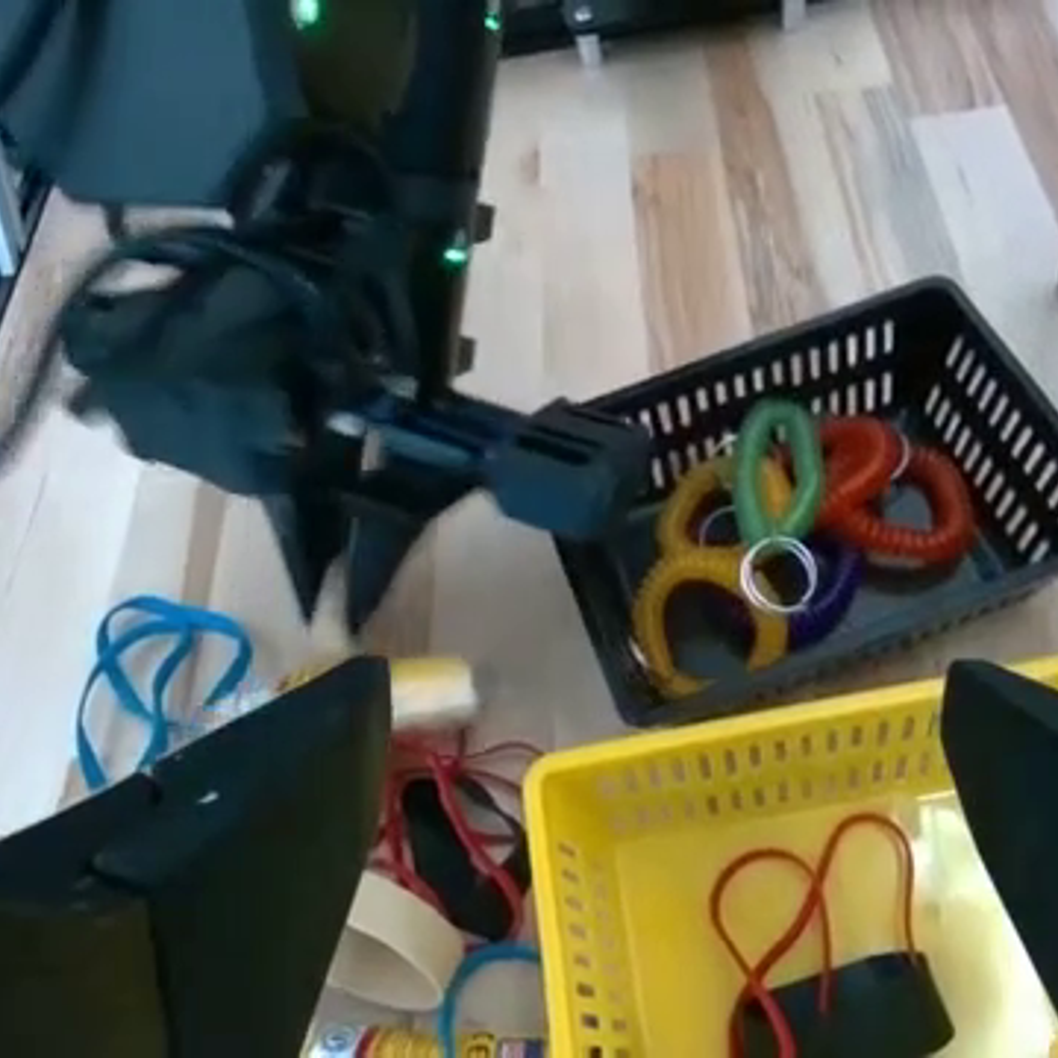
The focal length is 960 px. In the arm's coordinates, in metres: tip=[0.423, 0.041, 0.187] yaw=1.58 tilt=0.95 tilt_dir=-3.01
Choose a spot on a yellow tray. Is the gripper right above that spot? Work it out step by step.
Yellow tray: at (659, 803)
Spot straight below the gripper: (731, 970)
Gap right in the image ≈ -0.017 m
Gap up in the image ≈ 0.041 m
Image right, in the arm's axes = (cos(yaw), sin(yaw)) = (cos(1.58), sin(1.58)) = (-0.009, 1.000)
Image up, in the arm's axes = (-sin(yaw), cos(yaw)) = (-1.000, -0.009)
Move = gap right · image right + gap up · image up = -0.017 · (-0.009, 1.000) + 0.041 · (-1.000, -0.009) = (-0.041, -0.017) m
New position = tip + move = (0.423, 0.041) + (-0.041, -0.017) = (0.382, 0.024) m
Length of the move = √((-0.041)² + (-0.017)²) = 0.044 m
Lined up (within 0.02 m)? 0.044 ≥ 0.02, so no
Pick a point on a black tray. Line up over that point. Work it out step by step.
Black tray: at (903, 357)
Spot straight below the gripper: (731, 970)
Gap right in the image ≈ 0.078 m
Gap up in the image ≈ 0.191 m
Image right, in the arm's axes = (cos(yaw), sin(yaw)) = (cos(1.58), sin(1.58)) = (-0.009, 1.000)
Image up, in the arm's axes = (-sin(yaw), cos(yaw)) = (-1.000, -0.009)
Move = gap right · image right + gap up · image up = 0.078 · (-0.009, 1.000) + 0.191 · (-1.000, -0.009) = (-0.192, 0.076) m
New position = tip + move = (0.423, 0.041) + (-0.192, 0.076) = (0.231, 0.117) m
Length of the move = √((-0.192)² + 0.076²) = 0.206 m
Lined up to begin with (within 0.02 m)? 0.206 ≥ 0.02, so no
